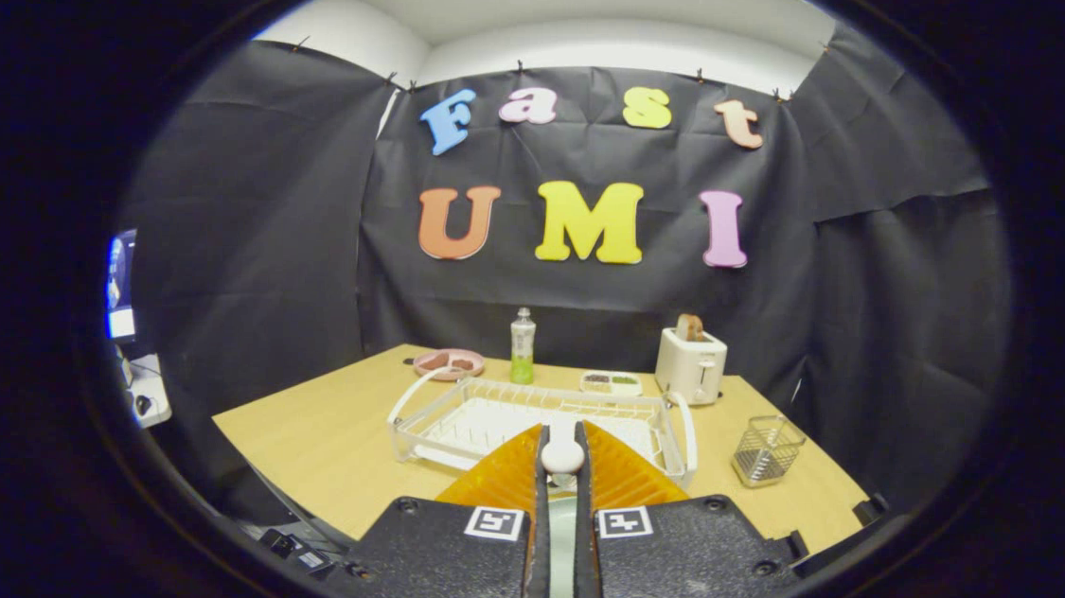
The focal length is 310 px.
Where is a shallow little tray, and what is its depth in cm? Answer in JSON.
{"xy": [611, 382], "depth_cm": 77.0}
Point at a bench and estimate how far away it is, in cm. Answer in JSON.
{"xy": [328, 441], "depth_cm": 33.5}
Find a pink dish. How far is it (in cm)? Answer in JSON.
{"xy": [449, 357], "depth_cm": 84.0}
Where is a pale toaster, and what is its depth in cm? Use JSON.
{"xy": [691, 365], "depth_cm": 62.8}
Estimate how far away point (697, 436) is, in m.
0.484
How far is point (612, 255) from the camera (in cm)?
97.8
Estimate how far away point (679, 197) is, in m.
0.946
